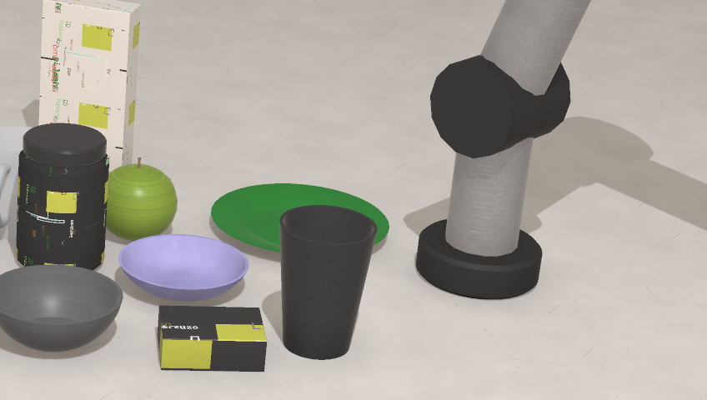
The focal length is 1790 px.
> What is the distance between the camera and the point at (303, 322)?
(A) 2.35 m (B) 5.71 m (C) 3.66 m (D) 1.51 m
D
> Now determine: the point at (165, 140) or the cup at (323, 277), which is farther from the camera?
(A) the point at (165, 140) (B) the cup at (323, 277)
A
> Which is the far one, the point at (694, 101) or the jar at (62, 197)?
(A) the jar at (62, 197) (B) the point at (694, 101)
B
